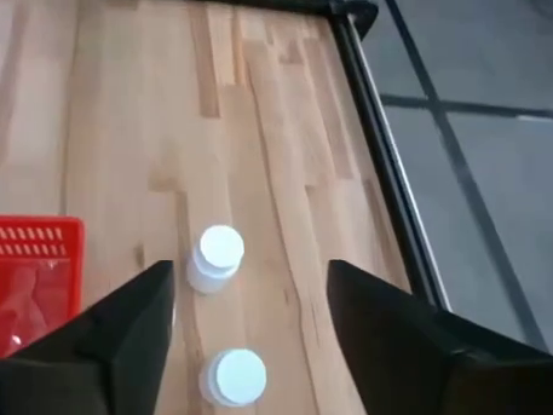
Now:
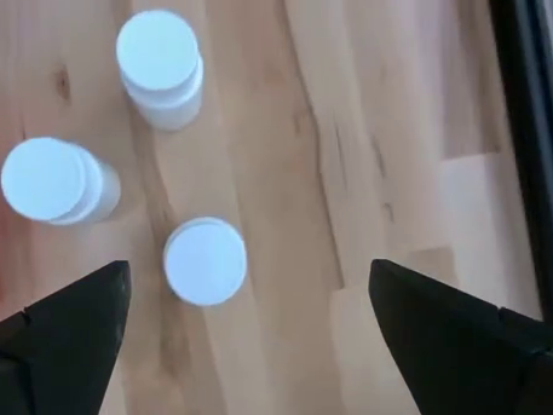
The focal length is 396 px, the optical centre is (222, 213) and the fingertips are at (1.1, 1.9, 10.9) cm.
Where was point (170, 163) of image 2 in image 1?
[203, 315]
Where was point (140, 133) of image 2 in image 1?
[184, 293]
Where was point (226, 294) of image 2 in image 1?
[251, 398]
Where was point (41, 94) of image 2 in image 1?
[124, 260]
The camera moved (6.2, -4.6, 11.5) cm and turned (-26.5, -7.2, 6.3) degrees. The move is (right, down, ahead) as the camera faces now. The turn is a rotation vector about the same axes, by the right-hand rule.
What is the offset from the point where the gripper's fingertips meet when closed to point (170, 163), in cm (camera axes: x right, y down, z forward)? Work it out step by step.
Same point in image 1: (203, 315)
Lens distortion: small
With the camera's turn undone = (203, 315) rotated by (26.5, 7.2, -6.3) degrees = (255, 127)
Parallax in x = 255 - 170 = 85 px
Pixels from centre = 255 - 222 = 33 px
Depth = (focal length · move right - pixels from centre · move ahead) / parallax = (396 · 6.2 - 33 · 11.5) / 85 = (2455.2 - 379.5) / 85 = 2075.7 / 85 = 24.4 cm
Right of the camera = (x - centre x) · depth / focal length = (170 - 222) · 24.4 / 396 = -3.2 cm
Down from the camera = (y - centre y) · depth / focal length = (163 - 213) · 24.4 / 396 = -3.1 cm
From the fingertips = (right, down, depth) - fingertips = (-3.2, -3.1, 24.4) - (1.1, 1.9, 10.9) = (-4.3, -5.0, 13.5) cm
Would closing now pinch that exact spot? no
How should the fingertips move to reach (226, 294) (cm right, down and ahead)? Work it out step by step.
Same point in image 1: (251, 398)
Lens distortion: small
With the camera's turn undone = (251, 398) rotated by (26.5, 7.2, -6.3) degrees = (306, 198)
Parallax in y = 198 - 294 = -96 px
Pixels from centre = 198 - 213 = -15 px
Depth = (focal length · move down - pixels from centre · move ahead) / parallax = (396 · (-4.6) - (-15) · 11.5) / (-96) = (-1821.6 - (-172.5)) / (-96) = -1649.1 / (-96) = 17.2 cm
Right of the camera = (x - centre x) · depth / focal length = (226 - 222) · 17.2 / 396 = 0.2 cm
Down from the camera = (y - centre y) · depth / focal length = (294 - 213) · 17.2 / 396 = 3.5 cm
From the fingertips = (right, down, depth) - fingertips = (0.2, 3.5, 17.2) - (1.1, 1.9, 10.9) = (-0.9, 1.6, 6.3) cm
Would closing now pinch that exact spot? no
